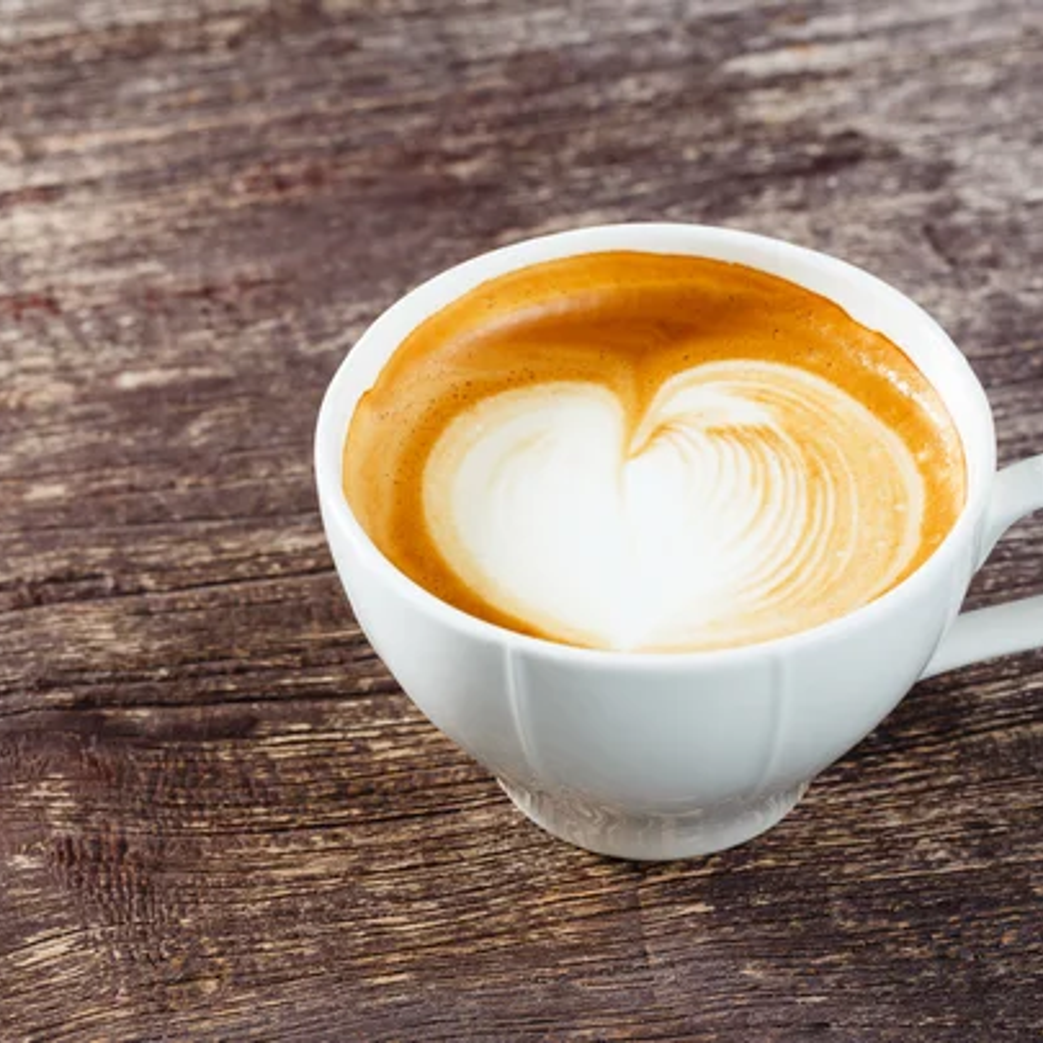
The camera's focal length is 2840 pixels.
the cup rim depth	46.4 cm
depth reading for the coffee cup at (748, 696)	39.5 cm
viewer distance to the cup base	43.8 cm
